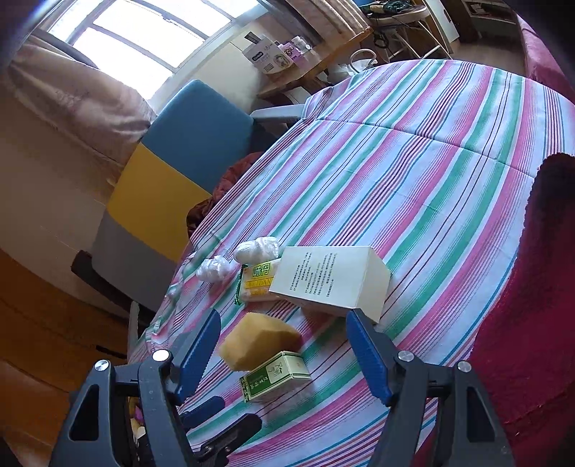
Which of the white box seen at 330,280 and the point at 364,212 is the camera farther from? the point at 364,212
Find the depth of the point at 383,367. [cm] Round it. Don't use digits. seven centimetres
how about the point at 246,377, is it farther than 8.5 centimetres from the camera
True or false? true
Estimate the true distance between the white box seen at 330,280 and the point at 383,367. [cm] Round it. Don't use digits. ten centimetres
How far back from the lens is the point at 403,158? [cm] Round it. Don't use digits. twenty-two centimetres
depth of the point at 332,134 relative to the point at 304,383, how much more
[cm] Round it. Don't use digits. sixteen centimetres
